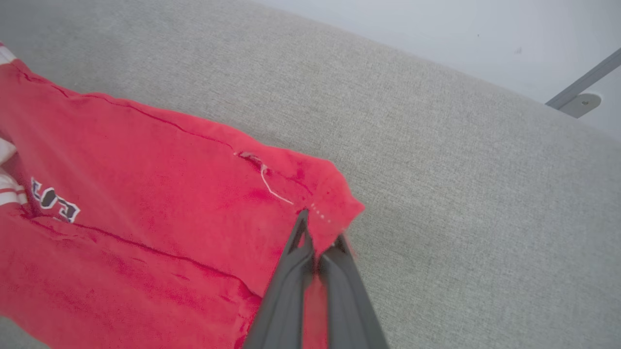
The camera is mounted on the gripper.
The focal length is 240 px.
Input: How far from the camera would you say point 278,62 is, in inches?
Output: Point 278,62 appears at a camera distance of 10 in.
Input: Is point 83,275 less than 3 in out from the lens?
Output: No
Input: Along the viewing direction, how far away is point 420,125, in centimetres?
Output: The estimated depth of point 420,125 from the camera is 24 cm.
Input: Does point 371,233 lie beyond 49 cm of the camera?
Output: No
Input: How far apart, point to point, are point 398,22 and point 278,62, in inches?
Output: Straight-line distance, point 398,22 to point 278,62: 10 in.
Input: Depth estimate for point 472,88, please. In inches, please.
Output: The range from the camera to point 472,88 is 10 in.
